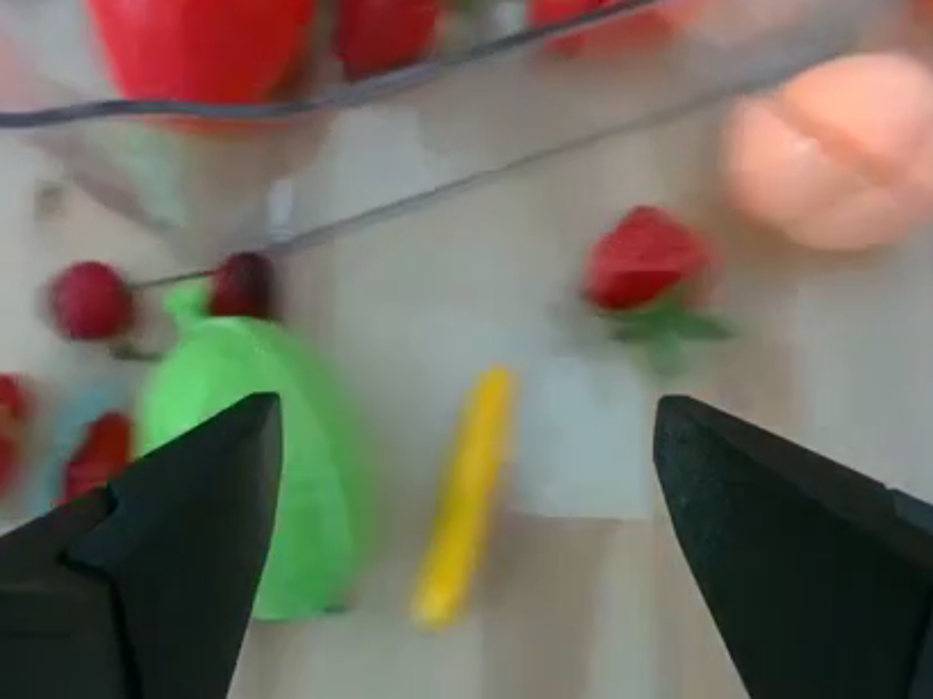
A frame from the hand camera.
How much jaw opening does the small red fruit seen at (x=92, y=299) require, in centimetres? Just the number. 2.1
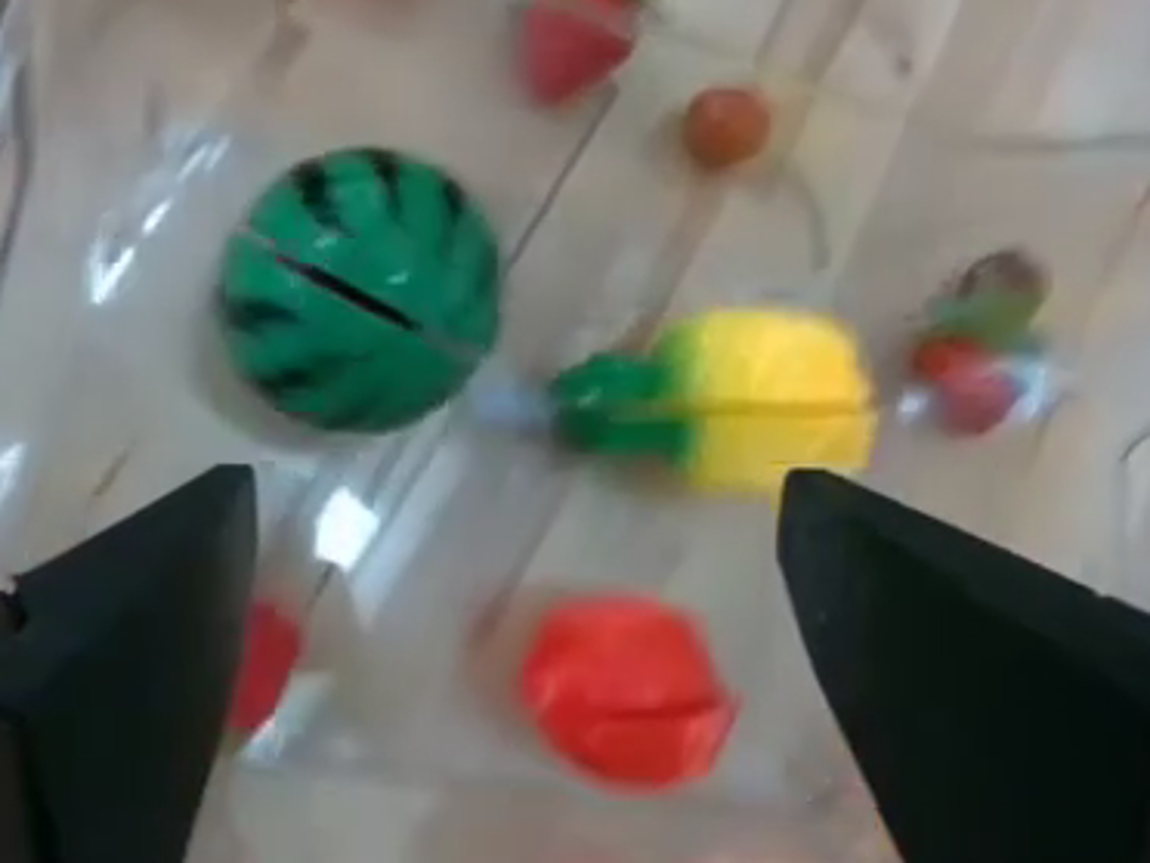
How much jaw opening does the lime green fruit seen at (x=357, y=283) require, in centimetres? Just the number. 5.8
